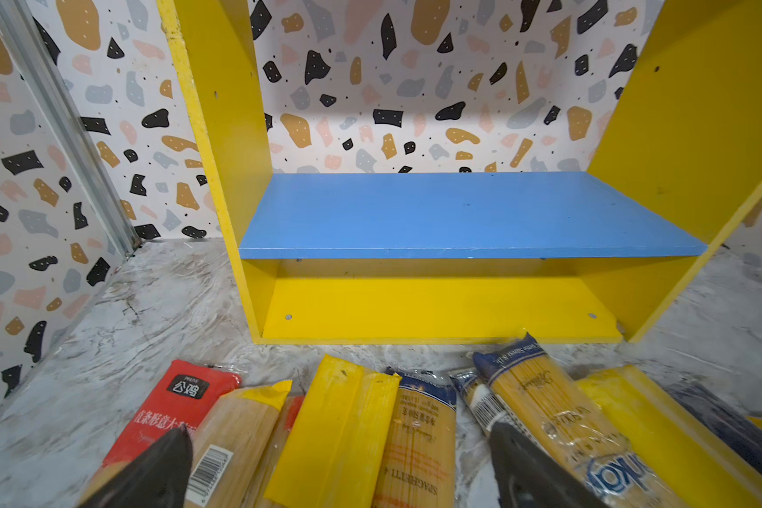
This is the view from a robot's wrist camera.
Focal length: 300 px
Suppose the image is cut down the middle and the two halves trade places. Would the red pack at (181, 401) then sit in the left-hand half? -> No.
If I want to set a napkin beside the red pack at (181, 401) on the side away from the yellow-ended pack at (332, 438), which side of the red pack at (181, 401) is that in the image, left or right? -> Left.
